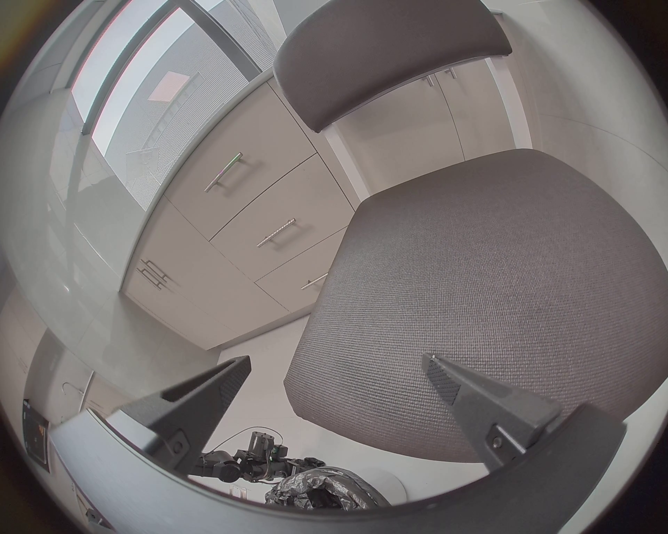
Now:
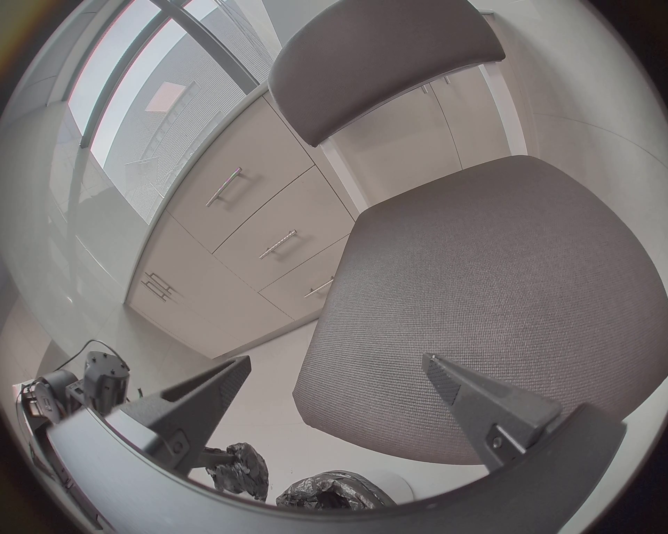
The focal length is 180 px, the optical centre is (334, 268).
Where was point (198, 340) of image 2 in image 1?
[193, 330]
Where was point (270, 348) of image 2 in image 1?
[265, 340]
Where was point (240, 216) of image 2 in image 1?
[239, 203]
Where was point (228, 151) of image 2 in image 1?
[229, 135]
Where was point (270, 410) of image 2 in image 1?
[263, 403]
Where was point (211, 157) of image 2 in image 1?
[212, 142]
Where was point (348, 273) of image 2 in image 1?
[347, 256]
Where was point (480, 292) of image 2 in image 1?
[489, 273]
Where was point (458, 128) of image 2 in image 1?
[463, 123]
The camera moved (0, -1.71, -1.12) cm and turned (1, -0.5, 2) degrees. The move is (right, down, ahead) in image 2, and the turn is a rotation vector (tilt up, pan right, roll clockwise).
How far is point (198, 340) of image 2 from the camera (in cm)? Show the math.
Same point in image 1: (193, 330)
Lens distortion: too large to triangulate
Depth ≈ 85.5 cm
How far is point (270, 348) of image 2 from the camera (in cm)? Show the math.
Same point in image 1: (265, 340)
Lens distortion: too large to triangulate
Depth ≈ 92.8 cm
